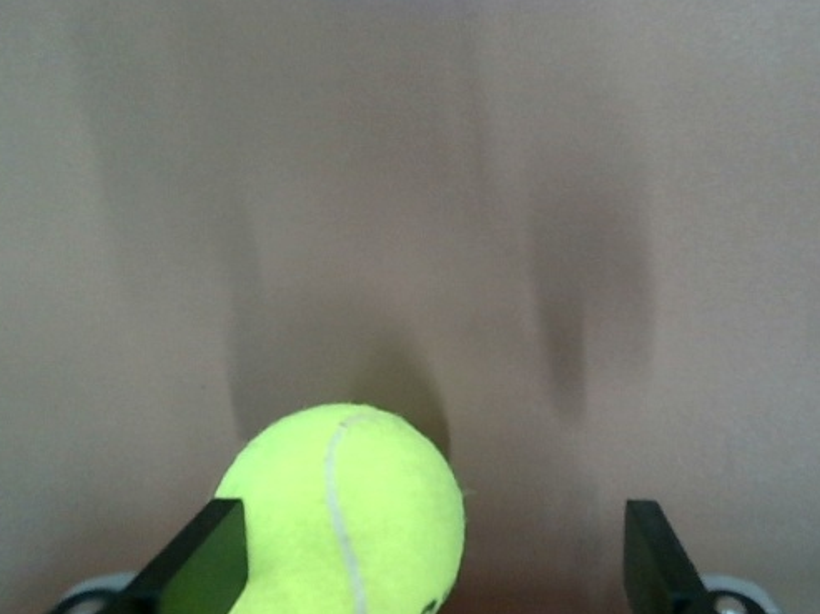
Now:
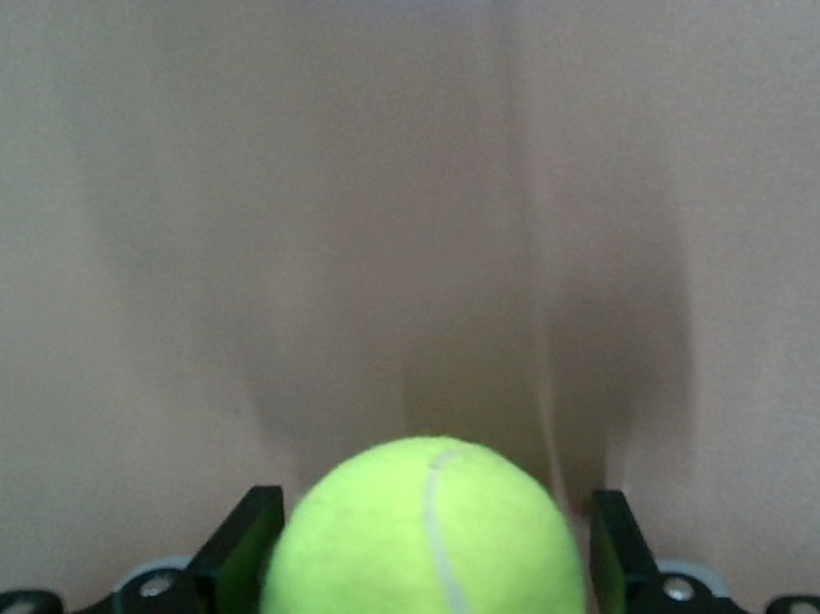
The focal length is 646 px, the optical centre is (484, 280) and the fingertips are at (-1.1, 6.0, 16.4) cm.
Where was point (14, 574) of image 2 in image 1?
[1, 546]
